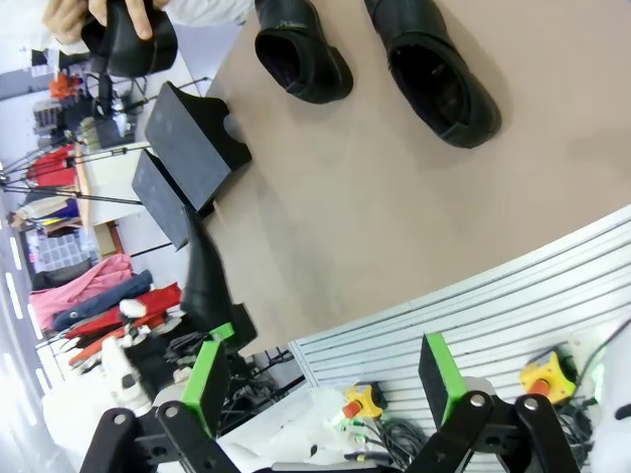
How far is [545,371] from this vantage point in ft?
1.551

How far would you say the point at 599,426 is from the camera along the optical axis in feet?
1.409

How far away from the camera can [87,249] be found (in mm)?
5771

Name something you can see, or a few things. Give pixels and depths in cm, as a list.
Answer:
- stand (192, 133): 69.6 cm

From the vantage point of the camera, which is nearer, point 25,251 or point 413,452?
point 413,452

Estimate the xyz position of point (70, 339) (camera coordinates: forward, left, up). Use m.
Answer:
(1.647, 1.357, -0.567)

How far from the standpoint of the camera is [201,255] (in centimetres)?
60.8

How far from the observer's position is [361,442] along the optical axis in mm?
899

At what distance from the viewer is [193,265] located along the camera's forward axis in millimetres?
604

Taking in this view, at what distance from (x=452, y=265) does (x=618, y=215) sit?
0.870ft

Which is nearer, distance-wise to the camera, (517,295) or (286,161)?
(517,295)

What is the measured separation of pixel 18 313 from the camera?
13.220 feet

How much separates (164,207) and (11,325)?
5131 millimetres

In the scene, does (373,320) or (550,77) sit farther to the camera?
(373,320)

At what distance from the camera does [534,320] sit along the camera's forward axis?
52.6cm

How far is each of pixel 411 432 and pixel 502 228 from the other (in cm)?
63.7

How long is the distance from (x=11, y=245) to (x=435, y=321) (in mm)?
6064

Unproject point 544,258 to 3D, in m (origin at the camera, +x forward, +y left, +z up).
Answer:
(0.491, -0.358, -0.033)
